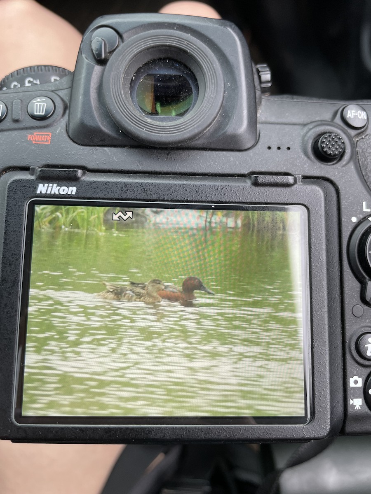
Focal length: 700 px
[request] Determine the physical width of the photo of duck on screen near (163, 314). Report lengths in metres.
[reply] 0.066 metres
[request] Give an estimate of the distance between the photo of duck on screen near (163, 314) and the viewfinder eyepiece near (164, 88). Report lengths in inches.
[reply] 2.1 inches
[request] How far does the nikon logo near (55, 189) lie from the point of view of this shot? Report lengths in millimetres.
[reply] 163 millimetres
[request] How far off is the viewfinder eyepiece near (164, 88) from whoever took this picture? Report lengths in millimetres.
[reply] 167 millimetres
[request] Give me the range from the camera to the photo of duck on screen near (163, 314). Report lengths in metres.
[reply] 0.159 metres
